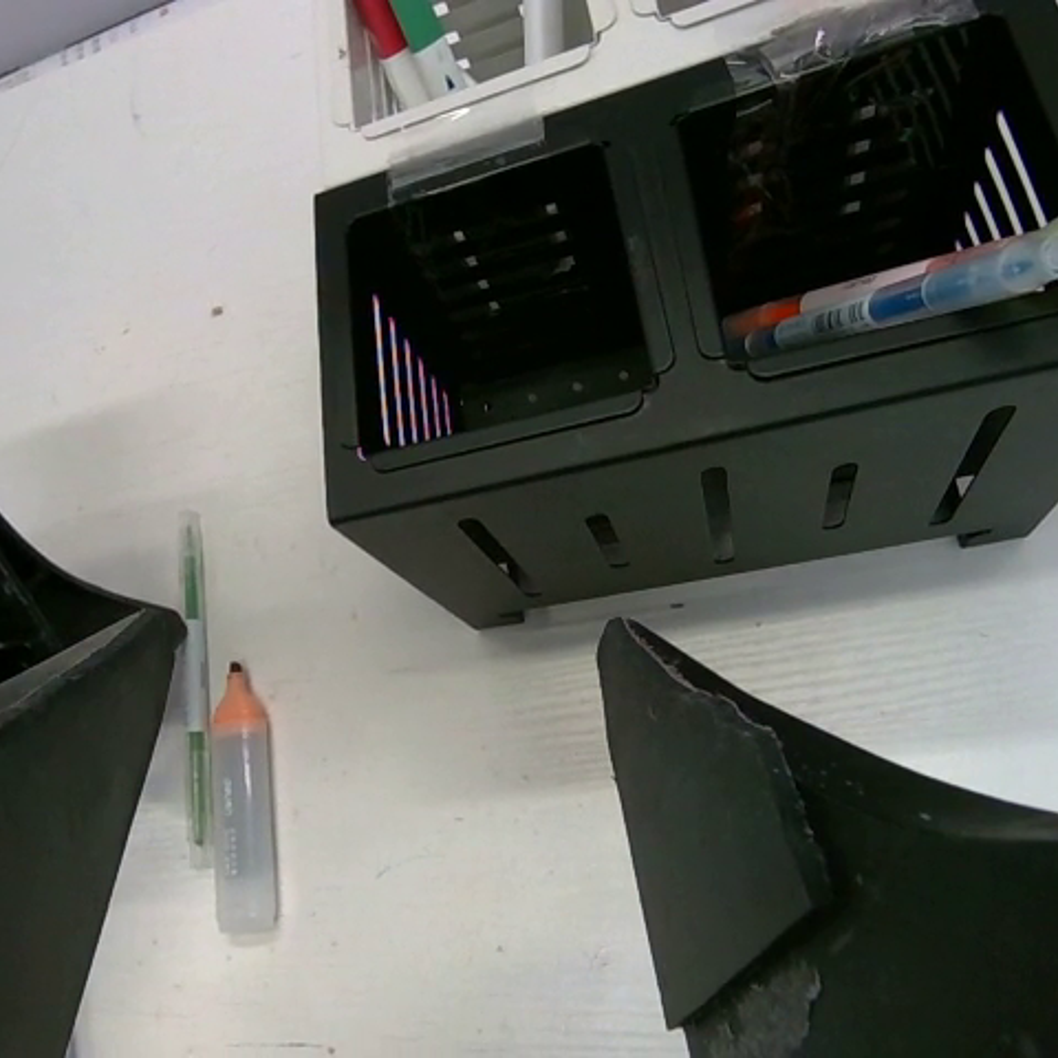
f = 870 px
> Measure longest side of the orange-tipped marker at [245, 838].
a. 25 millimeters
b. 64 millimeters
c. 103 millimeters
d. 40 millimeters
c. 103 millimeters
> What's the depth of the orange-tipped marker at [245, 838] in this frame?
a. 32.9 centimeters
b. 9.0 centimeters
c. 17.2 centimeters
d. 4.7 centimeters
a. 32.9 centimeters
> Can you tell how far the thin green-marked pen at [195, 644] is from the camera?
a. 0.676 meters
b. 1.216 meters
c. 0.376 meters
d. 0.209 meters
c. 0.376 meters
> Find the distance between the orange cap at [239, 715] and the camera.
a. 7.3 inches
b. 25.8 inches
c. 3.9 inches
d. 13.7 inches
d. 13.7 inches
